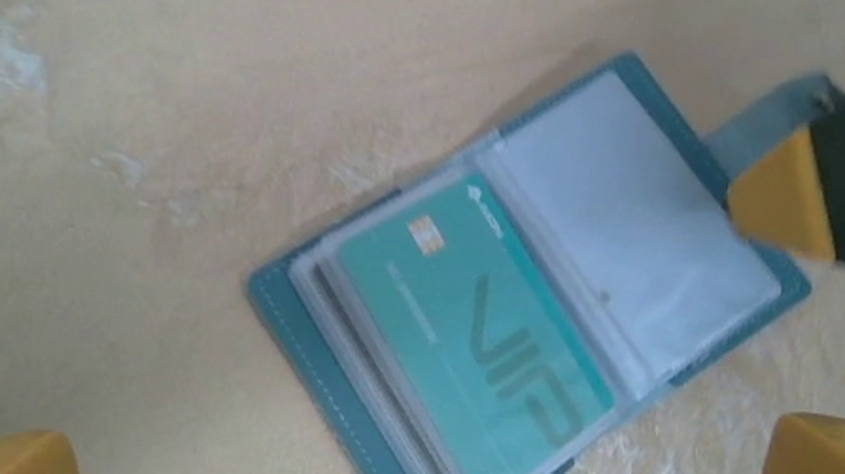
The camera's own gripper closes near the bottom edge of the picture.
1. Tell me whether the teal-green credit card near x=477, y=327 is left or right of the end effector.
right
2. i need the depth for the teal-green credit card near x=477, y=327
Measure in centimetres.
22.6 centimetres
